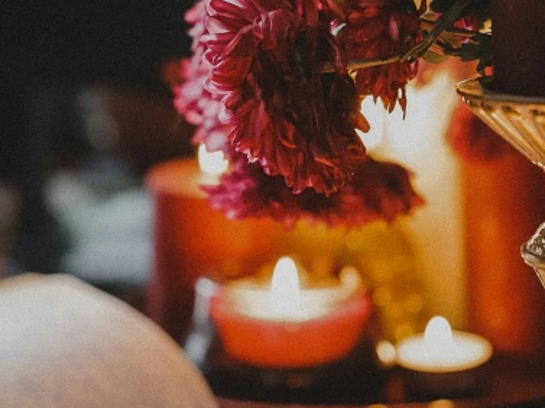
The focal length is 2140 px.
Q1. From the image, estimate how long the blurred red candle at (x=195, y=240) really is. In centimetres, please. Answer in JSON.
A1. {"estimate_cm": 8.5}

Q2. For this image, determine the depth of the blurred red candle at (x=195, y=240). In centimetres, please. Answer in JSON.
A2. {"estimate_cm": 93.7}

